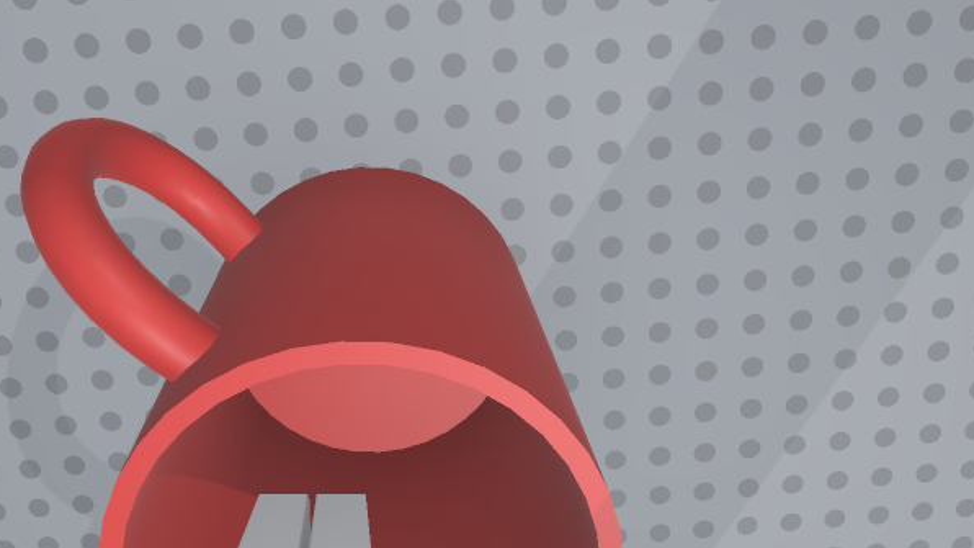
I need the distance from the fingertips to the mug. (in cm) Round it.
11 cm
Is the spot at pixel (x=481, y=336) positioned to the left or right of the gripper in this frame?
Right
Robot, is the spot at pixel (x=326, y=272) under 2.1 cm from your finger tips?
No
